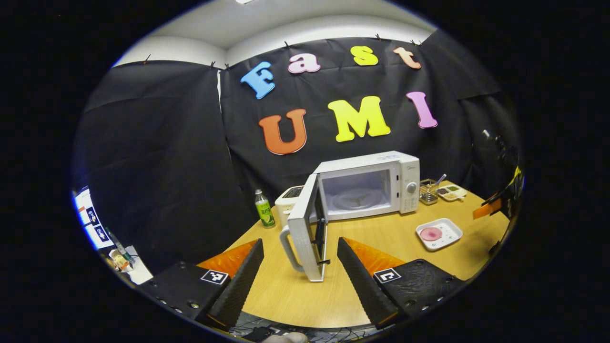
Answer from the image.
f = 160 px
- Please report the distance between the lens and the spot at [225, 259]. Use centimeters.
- 9.0 cm
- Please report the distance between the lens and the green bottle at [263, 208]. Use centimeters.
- 60.7 cm
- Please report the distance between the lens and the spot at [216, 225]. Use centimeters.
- 77.4 cm
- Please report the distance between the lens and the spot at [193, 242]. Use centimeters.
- 63.5 cm
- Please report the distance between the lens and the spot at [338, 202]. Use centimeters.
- 66.2 cm
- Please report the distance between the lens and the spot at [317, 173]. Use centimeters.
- 52.7 cm
